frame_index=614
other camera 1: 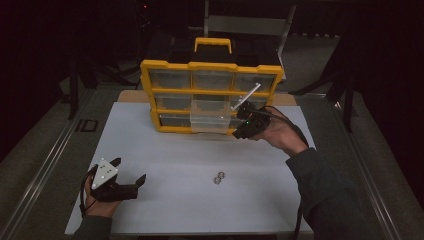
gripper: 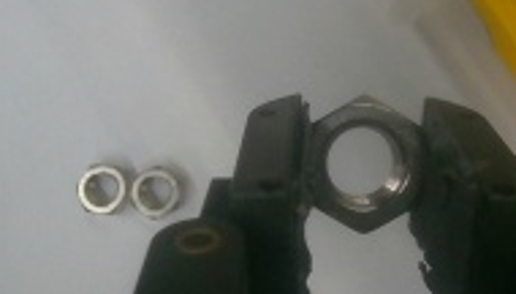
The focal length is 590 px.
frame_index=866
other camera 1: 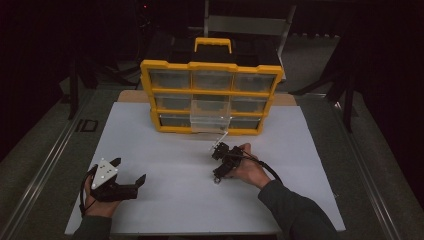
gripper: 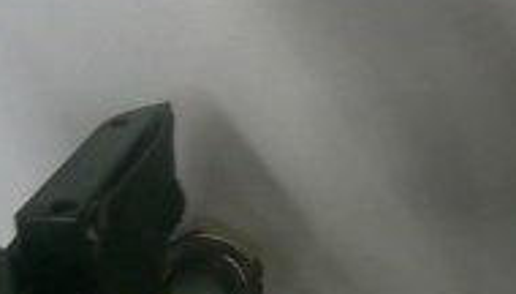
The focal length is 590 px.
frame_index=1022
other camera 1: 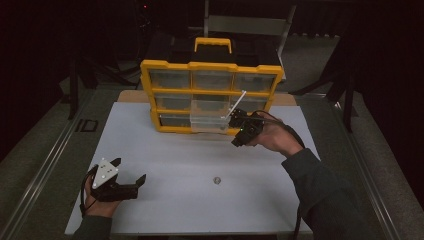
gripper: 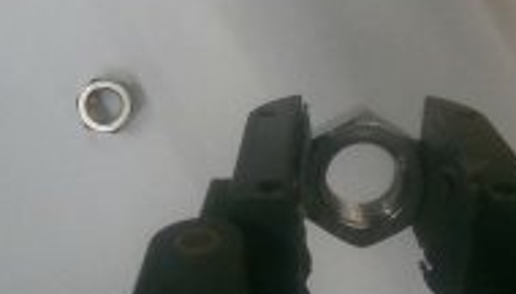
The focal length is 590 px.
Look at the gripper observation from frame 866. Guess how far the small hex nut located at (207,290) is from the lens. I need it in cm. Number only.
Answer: 9.8
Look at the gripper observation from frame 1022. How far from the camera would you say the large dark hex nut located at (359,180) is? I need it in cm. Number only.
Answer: 24.3
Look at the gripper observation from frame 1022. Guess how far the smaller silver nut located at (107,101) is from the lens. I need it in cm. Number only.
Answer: 25.1
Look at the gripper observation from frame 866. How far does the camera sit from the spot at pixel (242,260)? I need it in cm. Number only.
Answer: 9.8
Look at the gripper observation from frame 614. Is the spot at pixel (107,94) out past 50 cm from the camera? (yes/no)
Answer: no
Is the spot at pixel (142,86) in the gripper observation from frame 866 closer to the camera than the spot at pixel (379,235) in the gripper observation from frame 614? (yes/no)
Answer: yes
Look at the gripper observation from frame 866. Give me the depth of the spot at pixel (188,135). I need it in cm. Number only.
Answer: 11.6
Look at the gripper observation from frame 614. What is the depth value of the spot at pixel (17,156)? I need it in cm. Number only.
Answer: 27.8
